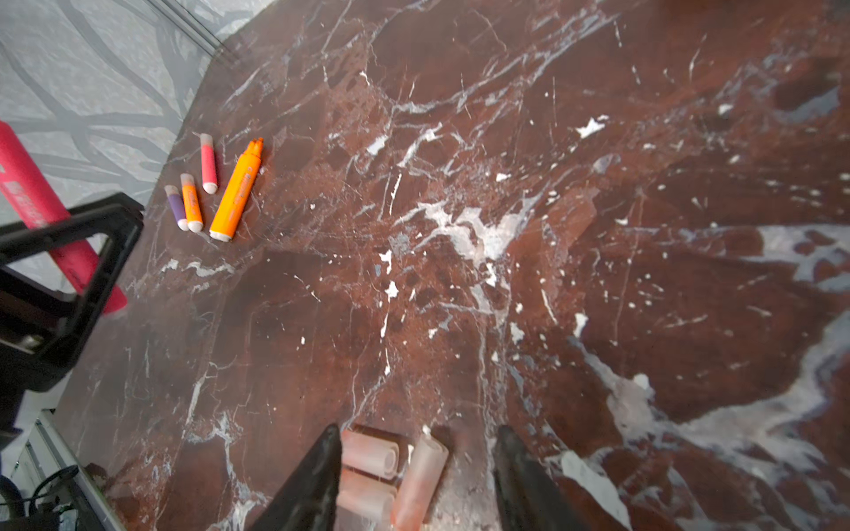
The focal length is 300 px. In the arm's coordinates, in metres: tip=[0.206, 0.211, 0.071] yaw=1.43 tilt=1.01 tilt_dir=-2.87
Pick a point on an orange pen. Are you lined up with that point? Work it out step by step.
Orange pen: pixel (234, 200)
Where the gripper would land if it went straight down: (480, 428)
Offset right in the image ≈ -0.256 m
Offset up in the image ≈ 0.209 m
Image right, in the arm's axes = (cos(yaw), sin(yaw)) = (cos(1.43), sin(1.43)) = (0.140, 0.990)
Image up, in the arm's axes = (-sin(yaw), cos(yaw)) = (-0.990, 0.140)
Move = offset right * image right + offset up * image up = -0.256 * (0.140, 0.990) + 0.209 * (-0.990, 0.140) = (-0.243, -0.224) m
Target = tip + move = (0.206, 0.211) + (-0.243, -0.224) = (-0.037, -0.013) m
Distance to move = sqrt((-0.243)^2 + (-0.224)^2) = 0.330 m
Lined up (within 0.02 m)? 0.330 >= 0.02, so no
